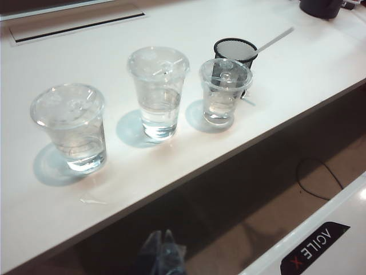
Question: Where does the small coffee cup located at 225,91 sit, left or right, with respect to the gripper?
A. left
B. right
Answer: B

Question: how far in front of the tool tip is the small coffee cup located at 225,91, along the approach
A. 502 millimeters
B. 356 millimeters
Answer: B

